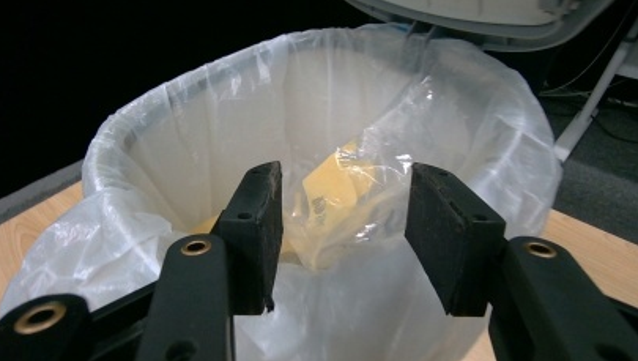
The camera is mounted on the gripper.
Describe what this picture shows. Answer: A black two-fingered gripper is over an open bin lined with a translucent plastic bag, with clear plastic and something yellow inside it.
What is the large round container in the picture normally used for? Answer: holding rubbish
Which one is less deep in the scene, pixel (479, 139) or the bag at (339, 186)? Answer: pixel (479, 139)
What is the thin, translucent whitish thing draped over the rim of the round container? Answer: a plastic bin liner
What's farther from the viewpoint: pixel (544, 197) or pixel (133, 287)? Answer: pixel (544, 197)
